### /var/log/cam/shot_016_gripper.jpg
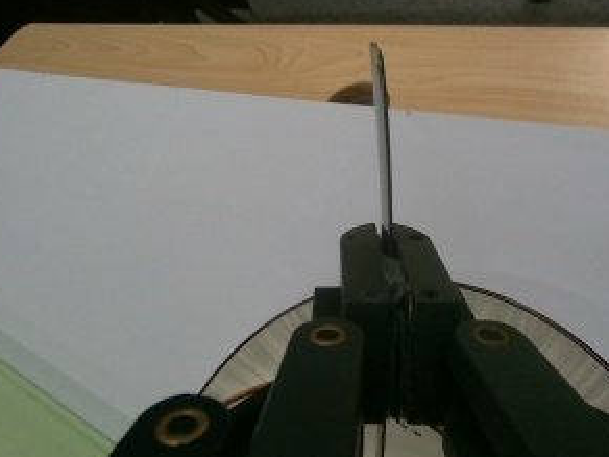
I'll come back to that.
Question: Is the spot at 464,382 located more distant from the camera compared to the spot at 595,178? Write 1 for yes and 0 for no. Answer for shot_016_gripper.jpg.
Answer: 0

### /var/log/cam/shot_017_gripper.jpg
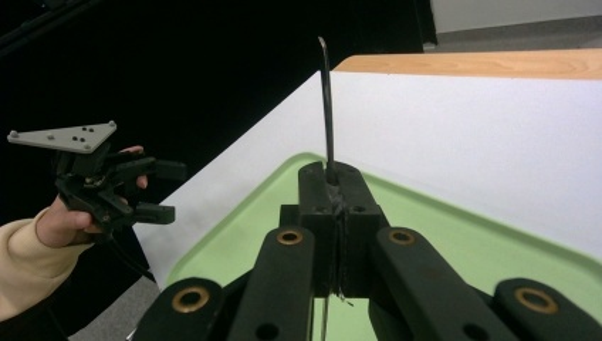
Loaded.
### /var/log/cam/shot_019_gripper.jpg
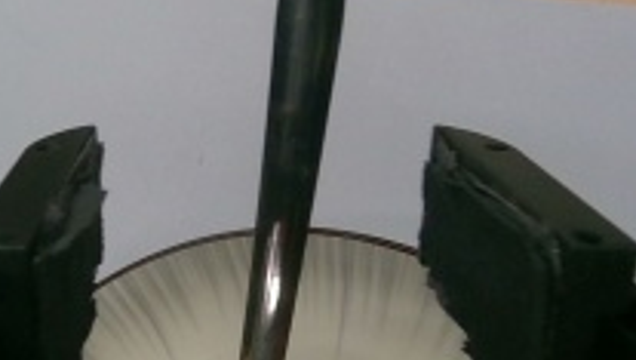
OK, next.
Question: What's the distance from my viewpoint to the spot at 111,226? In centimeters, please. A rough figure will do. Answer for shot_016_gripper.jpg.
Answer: 32 cm

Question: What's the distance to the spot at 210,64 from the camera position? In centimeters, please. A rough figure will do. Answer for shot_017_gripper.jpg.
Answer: 114 cm

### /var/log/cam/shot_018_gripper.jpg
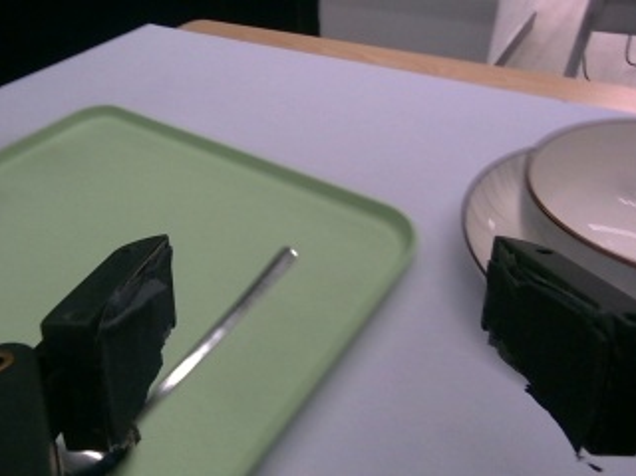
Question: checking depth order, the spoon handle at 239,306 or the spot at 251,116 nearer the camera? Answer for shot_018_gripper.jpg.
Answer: the spoon handle at 239,306

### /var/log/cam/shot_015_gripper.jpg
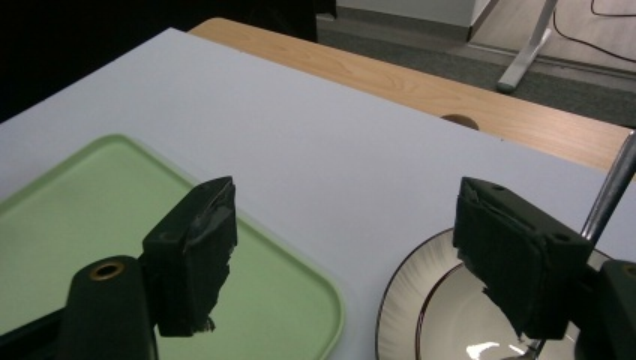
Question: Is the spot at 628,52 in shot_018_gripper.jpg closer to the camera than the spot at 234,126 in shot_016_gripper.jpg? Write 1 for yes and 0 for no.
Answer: 0

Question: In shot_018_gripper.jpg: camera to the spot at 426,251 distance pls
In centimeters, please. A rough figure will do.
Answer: 28 cm

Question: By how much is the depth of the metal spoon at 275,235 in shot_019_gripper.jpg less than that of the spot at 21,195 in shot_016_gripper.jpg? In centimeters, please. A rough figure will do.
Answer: 28 cm

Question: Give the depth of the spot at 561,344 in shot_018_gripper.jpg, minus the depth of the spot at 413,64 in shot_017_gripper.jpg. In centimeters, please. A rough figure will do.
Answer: -50 cm

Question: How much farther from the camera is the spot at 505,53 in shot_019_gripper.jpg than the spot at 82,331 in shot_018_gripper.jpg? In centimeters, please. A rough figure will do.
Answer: 17 cm

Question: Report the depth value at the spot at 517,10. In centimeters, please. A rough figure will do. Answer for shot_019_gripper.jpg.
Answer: 24 cm

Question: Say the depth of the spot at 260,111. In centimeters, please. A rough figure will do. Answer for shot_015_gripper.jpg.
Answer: 42 cm

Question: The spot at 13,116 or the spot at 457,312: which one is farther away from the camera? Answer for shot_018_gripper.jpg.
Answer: the spot at 13,116

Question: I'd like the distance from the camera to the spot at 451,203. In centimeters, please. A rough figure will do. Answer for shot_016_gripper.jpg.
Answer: 22 cm

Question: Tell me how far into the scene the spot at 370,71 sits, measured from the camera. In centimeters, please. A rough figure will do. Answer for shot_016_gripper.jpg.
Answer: 33 cm

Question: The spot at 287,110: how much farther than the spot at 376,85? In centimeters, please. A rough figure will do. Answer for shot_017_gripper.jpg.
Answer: 9 cm

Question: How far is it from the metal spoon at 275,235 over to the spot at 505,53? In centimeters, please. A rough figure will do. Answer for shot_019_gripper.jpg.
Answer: 15 cm

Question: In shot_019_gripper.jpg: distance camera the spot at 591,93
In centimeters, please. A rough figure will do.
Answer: 22 cm

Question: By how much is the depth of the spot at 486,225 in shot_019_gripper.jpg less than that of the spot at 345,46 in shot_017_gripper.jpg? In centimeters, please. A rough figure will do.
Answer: 142 cm

